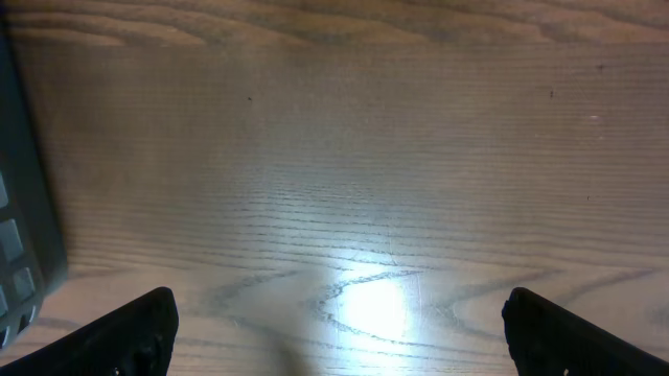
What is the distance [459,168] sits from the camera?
0.878 ft

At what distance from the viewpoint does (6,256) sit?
0.232 metres

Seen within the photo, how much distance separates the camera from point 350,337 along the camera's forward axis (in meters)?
0.308

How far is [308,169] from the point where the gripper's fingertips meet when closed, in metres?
0.183

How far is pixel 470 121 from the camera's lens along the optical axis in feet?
0.848

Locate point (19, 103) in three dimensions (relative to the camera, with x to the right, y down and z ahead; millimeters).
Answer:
(-239, -64, 253)

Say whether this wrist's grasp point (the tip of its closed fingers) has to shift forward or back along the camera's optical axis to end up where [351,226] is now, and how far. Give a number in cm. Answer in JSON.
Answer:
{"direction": "forward", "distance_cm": 18.6}

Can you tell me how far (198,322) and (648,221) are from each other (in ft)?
1.293

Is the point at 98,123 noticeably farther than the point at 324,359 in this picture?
No

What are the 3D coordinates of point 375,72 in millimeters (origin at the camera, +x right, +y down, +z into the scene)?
(29, -86, 251)

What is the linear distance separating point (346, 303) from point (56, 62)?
29.8 centimetres

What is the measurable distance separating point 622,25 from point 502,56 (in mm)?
85

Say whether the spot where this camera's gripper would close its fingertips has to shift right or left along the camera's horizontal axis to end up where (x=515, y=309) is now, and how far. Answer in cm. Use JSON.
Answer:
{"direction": "right", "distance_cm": 4.7}

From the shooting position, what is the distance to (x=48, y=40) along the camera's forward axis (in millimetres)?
249

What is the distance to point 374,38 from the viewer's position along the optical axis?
24.5 centimetres

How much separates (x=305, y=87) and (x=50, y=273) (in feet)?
0.828

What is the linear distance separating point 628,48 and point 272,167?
27.7cm

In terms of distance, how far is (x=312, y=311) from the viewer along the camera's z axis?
302mm

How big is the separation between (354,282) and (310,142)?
0.413ft

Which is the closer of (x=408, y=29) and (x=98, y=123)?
(x=408, y=29)

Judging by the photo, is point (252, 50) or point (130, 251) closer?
point (252, 50)

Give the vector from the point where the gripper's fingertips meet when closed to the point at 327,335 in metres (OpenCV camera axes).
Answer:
(-0.007, 0.100, 0.212)

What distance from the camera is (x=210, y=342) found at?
311 mm

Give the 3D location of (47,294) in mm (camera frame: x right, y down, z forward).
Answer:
(-231, 84, 268)

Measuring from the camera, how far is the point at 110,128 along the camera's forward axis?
0.264 meters
